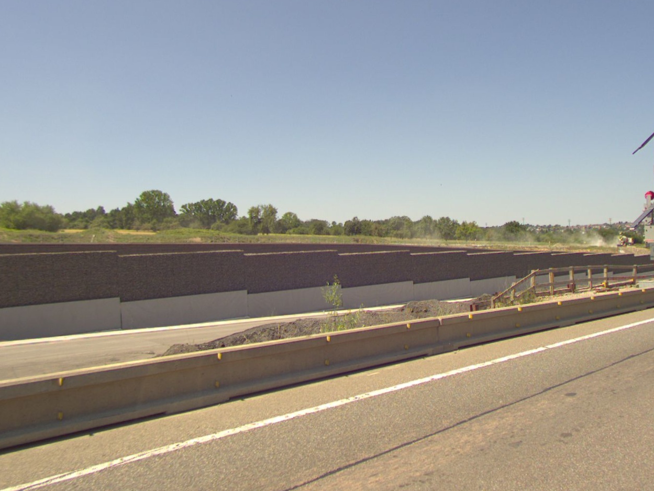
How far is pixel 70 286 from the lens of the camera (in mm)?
33243

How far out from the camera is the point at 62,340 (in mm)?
27504

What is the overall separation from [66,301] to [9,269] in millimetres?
3750

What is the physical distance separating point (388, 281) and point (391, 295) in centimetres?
134

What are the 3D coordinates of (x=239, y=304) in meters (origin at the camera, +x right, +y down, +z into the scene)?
(-6.94, 4.45, 40.78)

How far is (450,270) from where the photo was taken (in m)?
58.4

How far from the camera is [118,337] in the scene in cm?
2851

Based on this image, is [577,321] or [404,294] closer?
[577,321]

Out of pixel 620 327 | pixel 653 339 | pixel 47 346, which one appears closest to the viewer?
pixel 653 339

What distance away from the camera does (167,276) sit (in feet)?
123

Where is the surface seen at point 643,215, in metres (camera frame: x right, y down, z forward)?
(11.48, -1.04, 19.06)

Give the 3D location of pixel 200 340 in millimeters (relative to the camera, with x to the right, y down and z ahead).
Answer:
(-6420, 4654, 26340)

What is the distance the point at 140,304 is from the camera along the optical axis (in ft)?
117

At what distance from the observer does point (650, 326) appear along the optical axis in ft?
32.1

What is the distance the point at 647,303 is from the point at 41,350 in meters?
24.3

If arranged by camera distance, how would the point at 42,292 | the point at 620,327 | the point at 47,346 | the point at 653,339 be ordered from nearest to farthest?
1. the point at 653,339
2. the point at 620,327
3. the point at 47,346
4. the point at 42,292

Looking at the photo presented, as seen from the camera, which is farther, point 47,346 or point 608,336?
point 47,346

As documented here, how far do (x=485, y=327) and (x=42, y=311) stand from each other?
102ft

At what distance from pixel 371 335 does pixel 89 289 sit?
2270 centimetres

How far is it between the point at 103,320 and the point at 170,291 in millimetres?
5032

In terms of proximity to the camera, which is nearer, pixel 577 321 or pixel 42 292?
pixel 577 321

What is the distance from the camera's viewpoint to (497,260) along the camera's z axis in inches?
2536

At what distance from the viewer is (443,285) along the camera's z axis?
57.1 m
